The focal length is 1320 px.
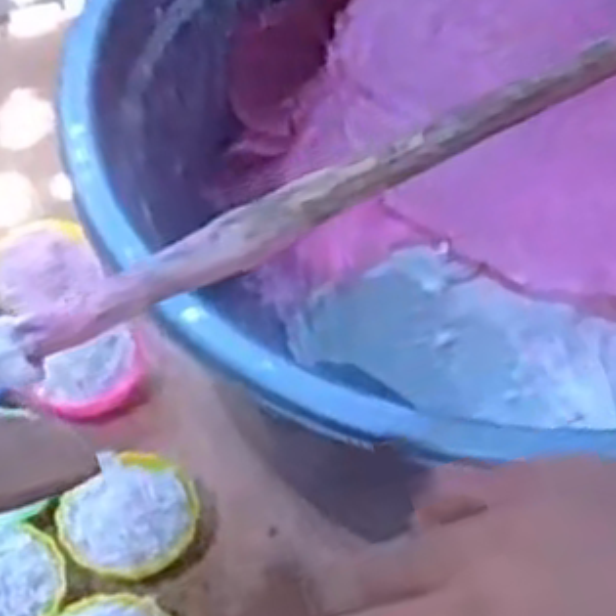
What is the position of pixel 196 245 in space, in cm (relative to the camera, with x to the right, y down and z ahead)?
(-2.4, -1.4, 29.1)

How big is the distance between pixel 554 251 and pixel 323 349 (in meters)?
0.15

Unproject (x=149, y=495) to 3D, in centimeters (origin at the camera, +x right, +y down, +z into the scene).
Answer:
(-7.0, 8.4, 59.4)

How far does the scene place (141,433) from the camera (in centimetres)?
65.8

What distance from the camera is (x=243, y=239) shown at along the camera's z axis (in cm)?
29.1

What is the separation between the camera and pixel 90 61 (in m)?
0.57

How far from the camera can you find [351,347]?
0.67 m

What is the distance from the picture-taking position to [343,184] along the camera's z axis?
11.61 inches

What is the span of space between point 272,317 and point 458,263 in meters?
0.13

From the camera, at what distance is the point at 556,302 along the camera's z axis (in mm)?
563

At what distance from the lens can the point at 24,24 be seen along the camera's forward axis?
0.84 m

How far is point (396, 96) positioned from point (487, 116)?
356 millimetres

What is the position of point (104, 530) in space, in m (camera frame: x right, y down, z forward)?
(-0.090, 0.099, 0.593)

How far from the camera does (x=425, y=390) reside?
0.64 m

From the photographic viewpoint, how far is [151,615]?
1.852 feet

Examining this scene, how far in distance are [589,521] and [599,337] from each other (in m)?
0.28
